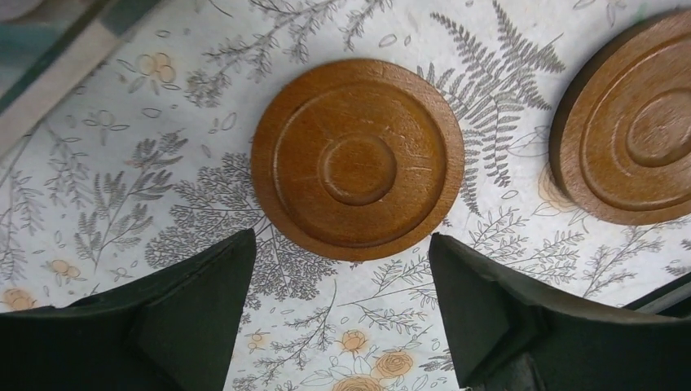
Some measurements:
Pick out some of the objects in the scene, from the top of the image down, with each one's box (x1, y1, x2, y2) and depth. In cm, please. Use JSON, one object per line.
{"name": "round wooden coaster", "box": [549, 11, 691, 225], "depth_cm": 17.9}
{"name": "round wooden coaster", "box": [251, 59, 464, 261], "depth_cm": 18.1}

